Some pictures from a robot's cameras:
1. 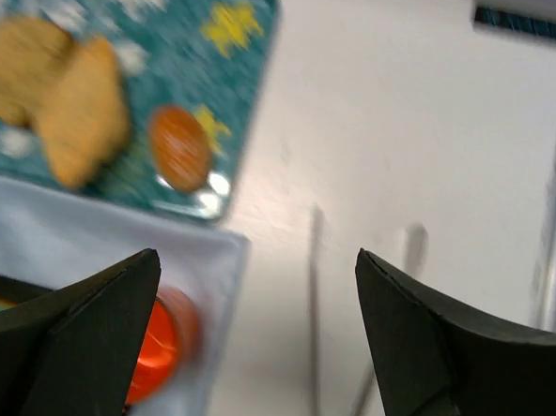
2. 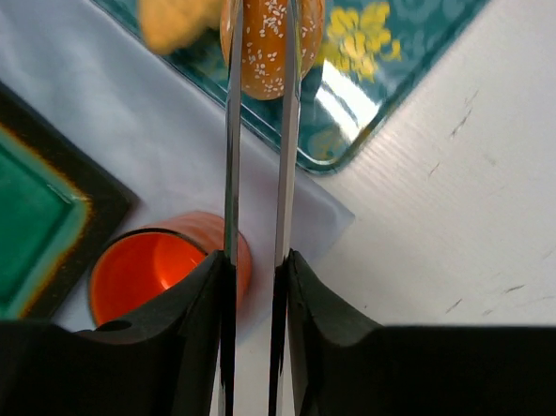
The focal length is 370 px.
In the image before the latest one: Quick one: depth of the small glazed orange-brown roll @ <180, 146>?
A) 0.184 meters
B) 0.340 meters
B
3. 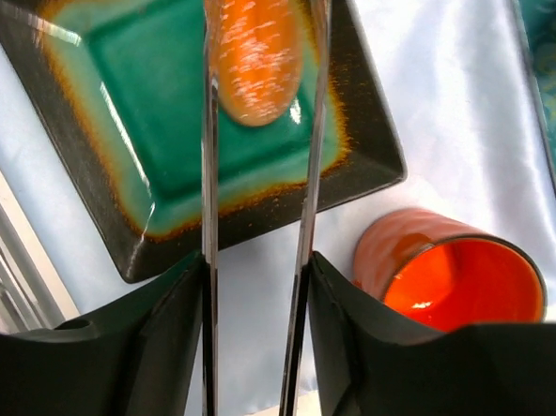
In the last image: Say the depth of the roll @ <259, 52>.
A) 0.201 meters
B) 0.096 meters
A
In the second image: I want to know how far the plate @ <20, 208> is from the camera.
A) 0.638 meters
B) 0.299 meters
B
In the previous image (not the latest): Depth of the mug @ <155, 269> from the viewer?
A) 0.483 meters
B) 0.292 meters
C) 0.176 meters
B
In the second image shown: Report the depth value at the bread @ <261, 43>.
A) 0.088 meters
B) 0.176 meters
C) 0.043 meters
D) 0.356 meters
B
